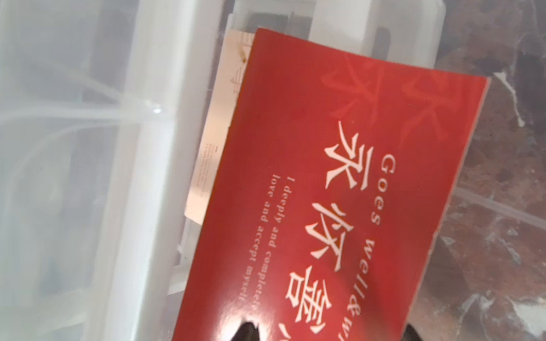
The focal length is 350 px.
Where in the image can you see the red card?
(337, 203)

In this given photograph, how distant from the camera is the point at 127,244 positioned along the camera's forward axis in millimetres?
93

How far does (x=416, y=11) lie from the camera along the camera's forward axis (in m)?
0.176

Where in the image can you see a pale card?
(214,128)

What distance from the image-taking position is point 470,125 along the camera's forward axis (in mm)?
79

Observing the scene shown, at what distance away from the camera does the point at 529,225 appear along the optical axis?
14.2 centimetres

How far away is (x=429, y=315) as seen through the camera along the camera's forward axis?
0.175m

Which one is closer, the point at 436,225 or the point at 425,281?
the point at 436,225

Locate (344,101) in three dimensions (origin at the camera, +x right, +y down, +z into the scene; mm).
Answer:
(20, -18, 94)

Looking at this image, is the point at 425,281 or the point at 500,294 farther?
the point at 425,281

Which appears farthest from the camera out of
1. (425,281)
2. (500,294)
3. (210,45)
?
(425,281)

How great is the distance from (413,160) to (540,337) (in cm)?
11.9

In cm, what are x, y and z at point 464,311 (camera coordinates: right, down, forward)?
(9.4, 6.4, 16.3)

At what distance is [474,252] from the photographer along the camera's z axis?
15.9cm

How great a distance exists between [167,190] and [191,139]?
0.48 inches

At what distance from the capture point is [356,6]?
12.2 centimetres

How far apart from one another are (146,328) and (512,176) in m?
0.153

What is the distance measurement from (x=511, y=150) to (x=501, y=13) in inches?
2.44

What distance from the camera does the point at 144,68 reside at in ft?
0.283
